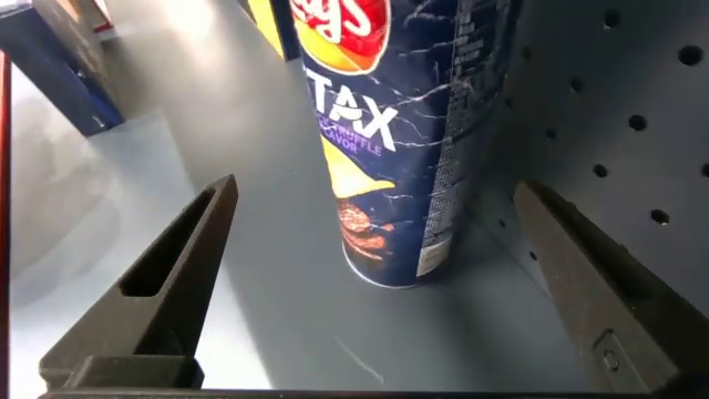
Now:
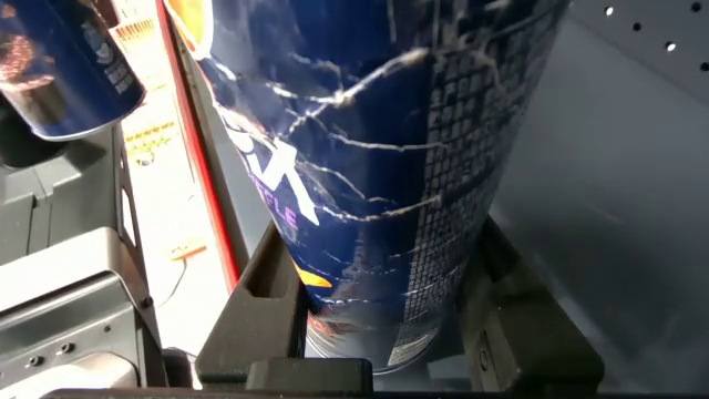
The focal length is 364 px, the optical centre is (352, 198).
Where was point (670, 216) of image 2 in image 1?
[446, 351]
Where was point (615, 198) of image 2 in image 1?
[399, 333]
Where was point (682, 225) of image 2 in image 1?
[455, 361]
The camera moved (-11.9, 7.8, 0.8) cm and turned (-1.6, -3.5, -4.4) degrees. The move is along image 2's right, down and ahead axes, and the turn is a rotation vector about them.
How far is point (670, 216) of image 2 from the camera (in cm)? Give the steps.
Match in image 1: (446, 351)
Lens distortion: small
With the camera's turn undone = (446, 351) rotated by (1.6, 3.5, 4.4) degrees = (457, 349)
Disparity in x = 457 - 670 = -213 px
Pixels from centre = 457 - 352 = 105 px
Depth = (focal length · move right - pixels from centre · move ahead) / disparity = (364 · (-11.9) - 105 · 0.8) / (-213) = (-4331.6 - 84) / (-213) = -4415.6 / (-213) = 20.7 cm
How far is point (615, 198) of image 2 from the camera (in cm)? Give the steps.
Match in image 1: (399, 333)
Lens distortion: small
With the camera's turn undone = (399, 333) rotated by (1.6, 3.5, 4.4) degrees = (411, 327)
Disparity in x = 411 - 615 = -204 px
Pixels from centre = 411 - 352 = 59 px
Depth = (focal length · move right - pixels from centre · move ahead) / disparity = (364 · (-11.9) - 59 · 0.8) / (-204) = (-4331.6 - 47.2) / (-204) = -4378.8 / (-204) = 21.5 cm
